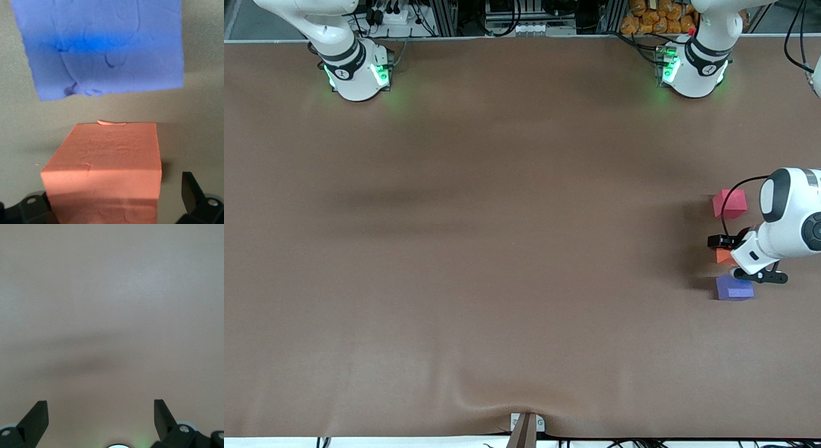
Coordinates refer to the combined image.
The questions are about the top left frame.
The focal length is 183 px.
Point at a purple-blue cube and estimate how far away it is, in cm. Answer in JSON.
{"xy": [100, 45], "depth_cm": 6.9}
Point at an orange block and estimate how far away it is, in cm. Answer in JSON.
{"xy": [105, 172], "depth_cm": 9.5}
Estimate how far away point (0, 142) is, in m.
0.150
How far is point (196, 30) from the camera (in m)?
0.122
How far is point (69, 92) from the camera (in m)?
0.076
